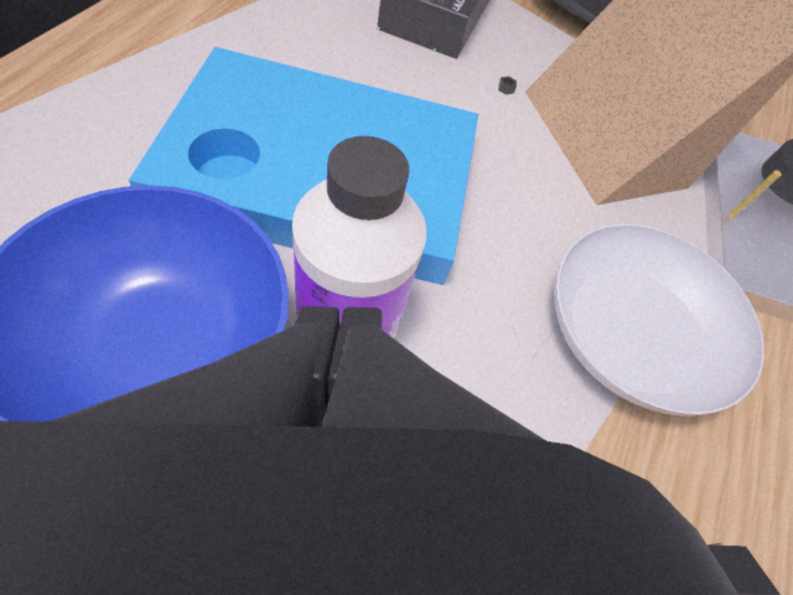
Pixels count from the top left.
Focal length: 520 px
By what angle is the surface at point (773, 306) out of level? 89°
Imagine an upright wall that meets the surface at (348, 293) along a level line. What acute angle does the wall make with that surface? 0°
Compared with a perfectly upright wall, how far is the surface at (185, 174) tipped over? 90°
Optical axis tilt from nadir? 31°
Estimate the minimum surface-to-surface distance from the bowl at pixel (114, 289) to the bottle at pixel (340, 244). 4 millimeters
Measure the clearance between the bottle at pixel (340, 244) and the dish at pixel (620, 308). 84 millimeters
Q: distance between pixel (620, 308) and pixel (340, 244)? 196 millimeters
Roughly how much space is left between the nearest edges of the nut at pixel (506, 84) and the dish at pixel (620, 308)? 150 millimeters
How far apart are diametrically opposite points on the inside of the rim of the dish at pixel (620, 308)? 117 millimeters
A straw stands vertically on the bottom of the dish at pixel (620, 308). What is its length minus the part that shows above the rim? 23 millimeters
